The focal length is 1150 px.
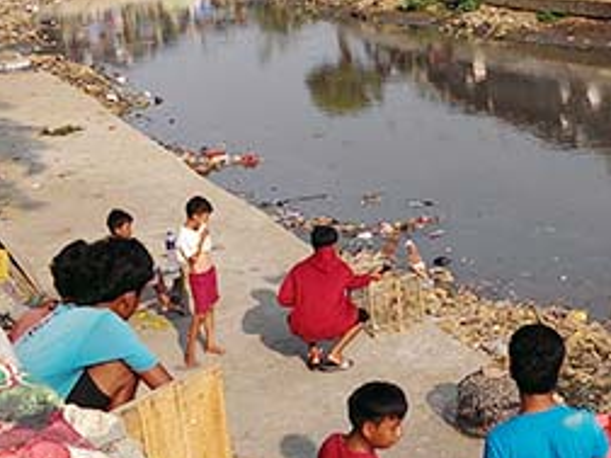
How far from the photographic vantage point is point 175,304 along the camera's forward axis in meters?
8.81

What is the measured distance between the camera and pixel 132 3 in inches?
1833

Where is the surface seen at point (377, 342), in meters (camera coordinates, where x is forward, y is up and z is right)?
(7.87, -0.77, 0.49)

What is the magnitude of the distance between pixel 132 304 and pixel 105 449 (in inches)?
42.3

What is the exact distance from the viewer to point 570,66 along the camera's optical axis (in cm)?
2353

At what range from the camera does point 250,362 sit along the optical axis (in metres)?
7.77

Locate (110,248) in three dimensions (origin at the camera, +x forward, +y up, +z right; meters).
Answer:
(4.50, -0.07, -0.73)

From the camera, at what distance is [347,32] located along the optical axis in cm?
3400

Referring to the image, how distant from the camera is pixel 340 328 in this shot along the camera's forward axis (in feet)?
24.2

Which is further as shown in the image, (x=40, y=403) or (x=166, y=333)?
(x=166, y=333)

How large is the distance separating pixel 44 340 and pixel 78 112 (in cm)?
1419

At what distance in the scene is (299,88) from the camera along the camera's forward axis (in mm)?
24623

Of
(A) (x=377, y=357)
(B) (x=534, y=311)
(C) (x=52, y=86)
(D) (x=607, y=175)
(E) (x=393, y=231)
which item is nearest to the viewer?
(A) (x=377, y=357)

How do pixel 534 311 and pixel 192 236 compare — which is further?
pixel 534 311

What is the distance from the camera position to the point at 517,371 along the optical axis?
3.56 meters

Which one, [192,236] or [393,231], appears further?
[393,231]

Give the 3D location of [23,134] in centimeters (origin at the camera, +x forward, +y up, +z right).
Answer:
(1653, 133, -387)

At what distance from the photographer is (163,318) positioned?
8.51m

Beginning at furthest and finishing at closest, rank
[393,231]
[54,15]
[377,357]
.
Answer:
1. [54,15]
2. [393,231]
3. [377,357]

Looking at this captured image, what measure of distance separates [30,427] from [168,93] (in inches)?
846

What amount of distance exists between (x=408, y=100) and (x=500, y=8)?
9.97 metres

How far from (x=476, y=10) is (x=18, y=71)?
43.6 ft

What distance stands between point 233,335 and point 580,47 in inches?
754
